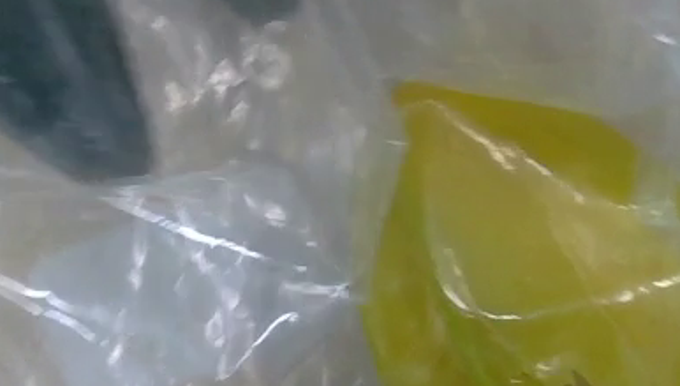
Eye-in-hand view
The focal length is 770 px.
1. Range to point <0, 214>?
approx. 187 millimetres
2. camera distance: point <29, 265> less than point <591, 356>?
no
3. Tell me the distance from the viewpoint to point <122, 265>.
approx. 179 millimetres
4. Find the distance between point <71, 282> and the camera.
approx. 182 millimetres
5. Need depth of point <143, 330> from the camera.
approx. 177 millimetres
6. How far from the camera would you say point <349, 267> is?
approx. 160 millimetres
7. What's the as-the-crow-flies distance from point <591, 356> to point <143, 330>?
approx. 100 millimetres
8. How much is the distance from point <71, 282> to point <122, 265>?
approx. 15 millimetres
